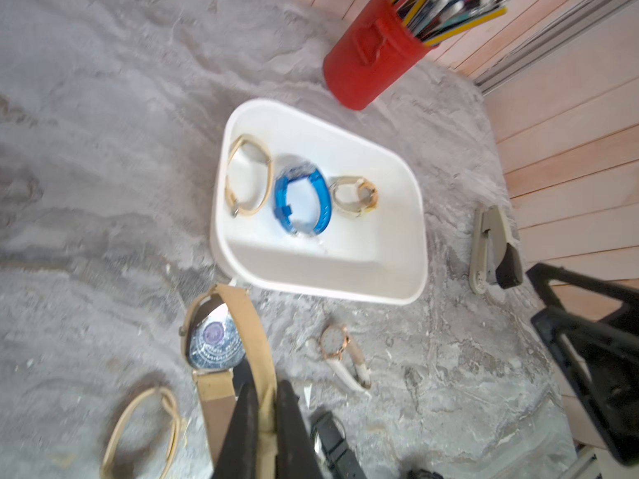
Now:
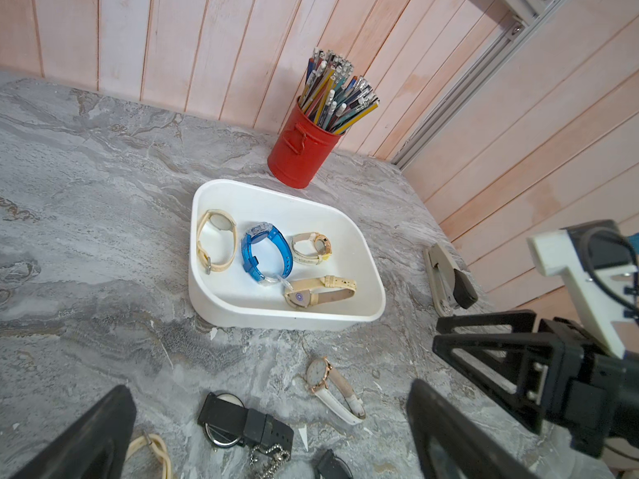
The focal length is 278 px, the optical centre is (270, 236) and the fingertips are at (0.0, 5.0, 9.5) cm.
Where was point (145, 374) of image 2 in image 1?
[158, 322]
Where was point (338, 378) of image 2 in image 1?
[353, 347]
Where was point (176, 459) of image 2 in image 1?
[186, 406]
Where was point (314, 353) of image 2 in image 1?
[333, 316]
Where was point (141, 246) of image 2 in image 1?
[159, 172]
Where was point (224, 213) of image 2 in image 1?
[260, 143]
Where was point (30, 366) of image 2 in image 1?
[40, 304]
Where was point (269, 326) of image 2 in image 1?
[293, 291]
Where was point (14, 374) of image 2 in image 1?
[24, 311]
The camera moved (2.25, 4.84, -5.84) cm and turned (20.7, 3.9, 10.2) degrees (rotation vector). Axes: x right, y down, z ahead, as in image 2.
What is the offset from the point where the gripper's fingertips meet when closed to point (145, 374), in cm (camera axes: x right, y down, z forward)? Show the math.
Match in image 1: (158, 322)
Lens distortion: small
Corrected for the turn = (158, 322) rotated by (-20.7, -3.9, -10.2) degrees = (138, 486)
Disparity in y = 486 - 374 = 112 px
Pixels from centre = 486 - 236 = 250 px
Depth = (focal length · move down - pixels from centre · move ahead) / disparity = (278 · 4.84 - 250 · (-5.84)) / 112 = (1345.52 - (-1460)) / 112 = 2805.52 / 112 = 25.0 cm
Right of the camera ≈ -11.3 cm
Down from the camera ≈ 11.6 cm
Offset = (right, down, depth) - fingertips = (-11.3, 11.6, 25.0) - (0.0, 5.0, 9.5) = (-11.3, 6.6, 15.5) cm
Would the fingertips close on that exact spot? no
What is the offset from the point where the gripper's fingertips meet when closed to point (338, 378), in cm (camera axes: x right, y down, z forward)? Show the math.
Match in image 1: (353, 347)
Lens distortion: small
Corrected for the turn = (353, 347) rotated by (-20.7, -3.9, -10.2) degrees = (382, 464)
Disparity in y = 464 - 378 = 86 px
Pixels from centre = 464 - 236 = 228 px
Depth = (focal length · move down - pixels from centre · move ahead) / disparity = (278 · 4.84 - 228 · (-5.84)) / 86 = (1345.52 - (-1331.52)) / 86 = 2677.04 / 86 = 31.1 cm
Right of the camera ≈ 7.7 cm
Down from the camera ≈ 14.9 cm
Offset = (right, down, depth) - fingertips = (7.7, 14.9, 31.1) - (0.0, 5.0, 9.5) = (7.7, 9.9, 21.6) cm
Would the fingertips close on that exact spot? no
